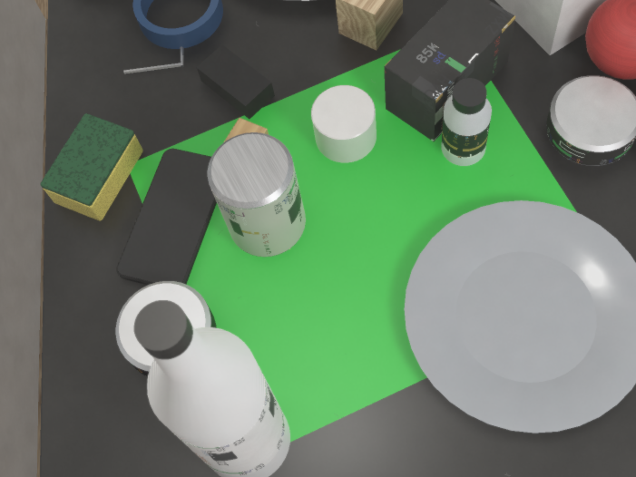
Q: How far is the bottle at <465, 122> from where the picture was taken?
A: ~804mm
Q: depth from camera for the phone at <170, 221>
A: ~862mm
Q: How far away from the viewer does the surface at <477, 399> sit?
A: ~760mm
